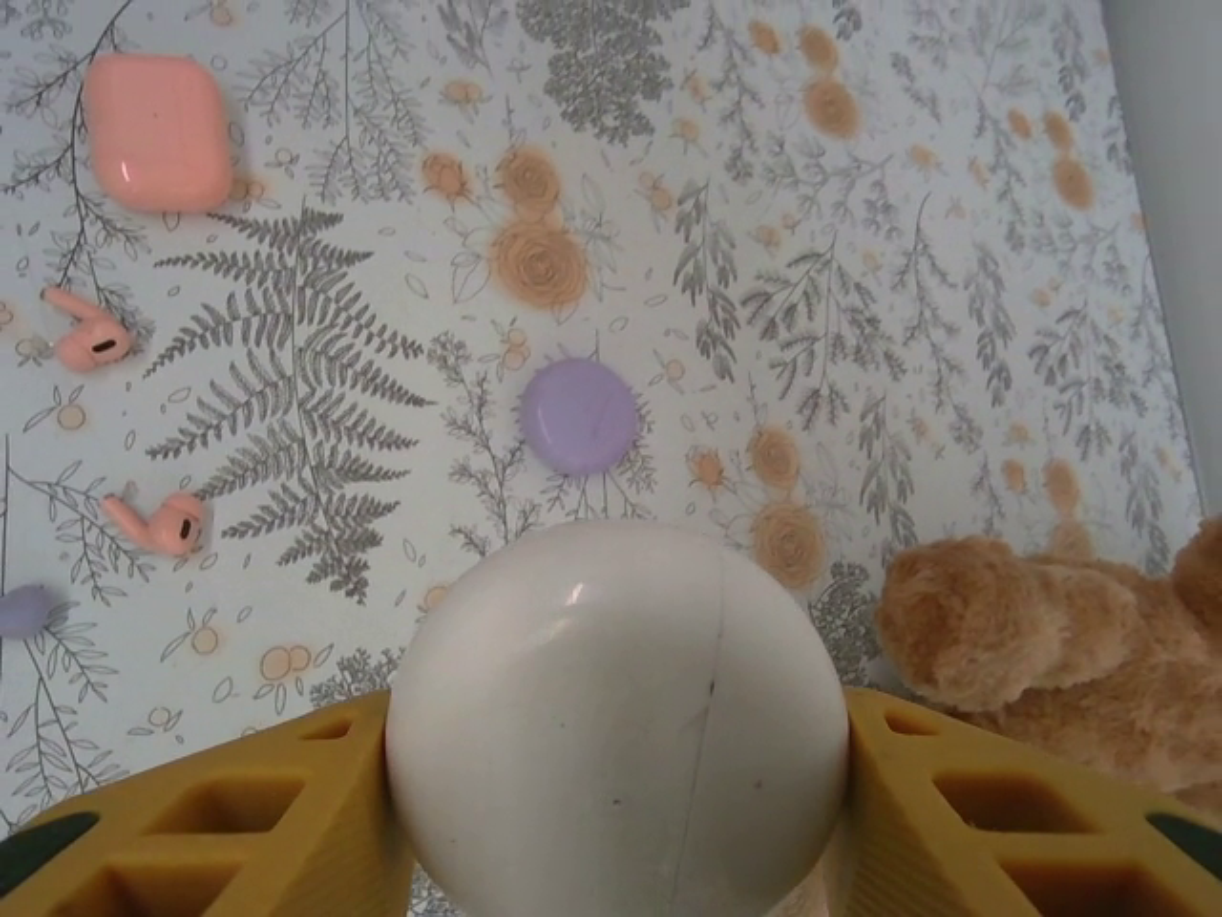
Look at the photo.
If crop_x is updated from the earbuds located at [92, 339]'s center x to the purple disc located at [581, 415]'s center x, does the crop move toward the left or right? -> right
Suppose the robot picks up the earbuds located at [92, 339], then the white disc located at [615, 669]. Which way does its hand move between the picks, right or left? -> right
If the robot collected items in top-down order as shown in the photo, which of the white disc located at [615, 669] or the earbuds located at [92, 339] would be collected earlier? -> the earbuds
